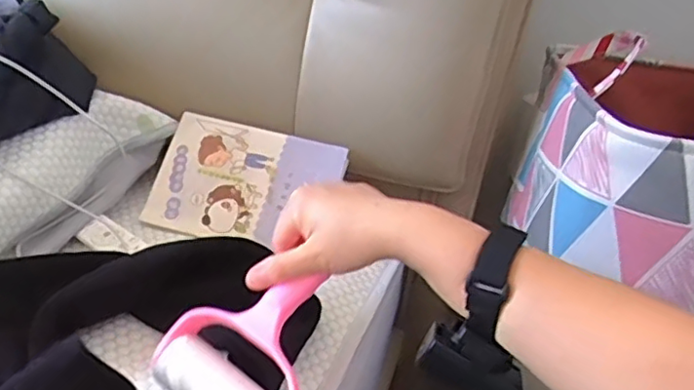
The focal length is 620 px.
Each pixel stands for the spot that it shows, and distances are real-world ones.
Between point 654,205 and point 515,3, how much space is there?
0.845 feet

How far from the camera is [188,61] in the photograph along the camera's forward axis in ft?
2.351

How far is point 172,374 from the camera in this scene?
17.91 inches

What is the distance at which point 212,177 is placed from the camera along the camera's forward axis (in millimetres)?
693

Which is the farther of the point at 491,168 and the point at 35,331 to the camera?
the point at 491,168

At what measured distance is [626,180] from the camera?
539mm

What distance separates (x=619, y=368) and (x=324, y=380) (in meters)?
0.254

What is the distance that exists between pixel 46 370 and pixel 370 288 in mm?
323

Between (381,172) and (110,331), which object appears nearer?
(110,331)

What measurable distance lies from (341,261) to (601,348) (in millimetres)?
178

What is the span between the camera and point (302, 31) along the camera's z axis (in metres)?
0.674

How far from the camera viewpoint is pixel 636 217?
54.7 cm

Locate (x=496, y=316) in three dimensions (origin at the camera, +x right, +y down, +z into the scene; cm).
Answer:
(9.6, 7.8, 40.1)

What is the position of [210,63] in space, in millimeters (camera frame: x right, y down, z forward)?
(-156, -150, 711)

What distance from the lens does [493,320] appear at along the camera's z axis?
402 millimetres

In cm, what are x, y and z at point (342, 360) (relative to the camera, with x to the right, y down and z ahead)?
(-0.4, 14.7, 55.5)

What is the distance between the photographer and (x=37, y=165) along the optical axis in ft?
1.972

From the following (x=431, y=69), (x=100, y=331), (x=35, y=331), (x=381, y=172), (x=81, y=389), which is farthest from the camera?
(x=381, y=172)

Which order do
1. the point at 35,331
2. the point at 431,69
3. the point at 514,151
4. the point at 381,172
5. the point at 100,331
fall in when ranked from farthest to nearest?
the point at 514,151
the point at 381,172
the point at 431,69
the point at 100,331
the point at 35,331

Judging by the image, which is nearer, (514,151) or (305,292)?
(305,292)

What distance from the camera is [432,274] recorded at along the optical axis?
1.418ft

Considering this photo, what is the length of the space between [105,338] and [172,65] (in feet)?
1.096

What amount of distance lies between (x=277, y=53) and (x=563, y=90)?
30.3cm
